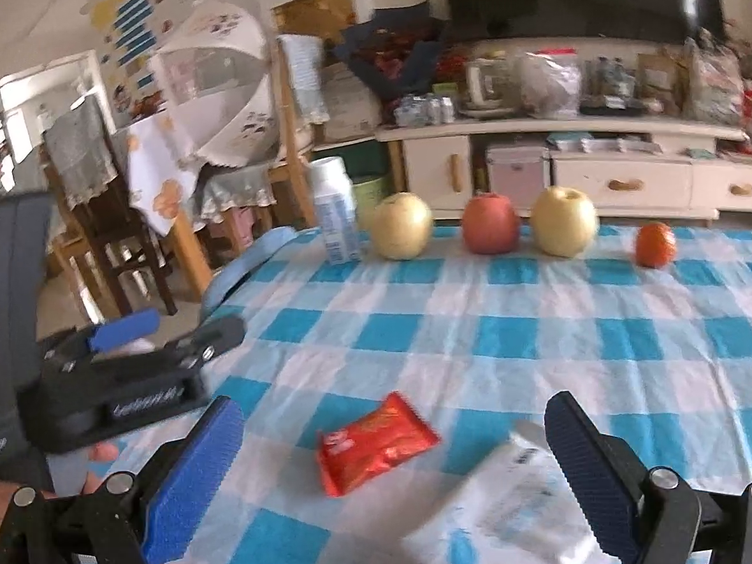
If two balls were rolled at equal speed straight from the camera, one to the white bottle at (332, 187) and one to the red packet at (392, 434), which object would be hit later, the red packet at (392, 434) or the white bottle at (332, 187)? the white bottle
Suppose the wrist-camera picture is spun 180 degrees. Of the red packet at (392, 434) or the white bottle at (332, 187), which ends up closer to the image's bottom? the white bottle
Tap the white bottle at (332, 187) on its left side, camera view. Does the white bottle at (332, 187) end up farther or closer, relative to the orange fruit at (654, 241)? closer
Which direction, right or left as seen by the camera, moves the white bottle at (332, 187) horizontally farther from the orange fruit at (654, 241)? left
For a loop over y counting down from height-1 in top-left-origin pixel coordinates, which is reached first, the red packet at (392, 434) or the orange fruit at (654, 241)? the red packet
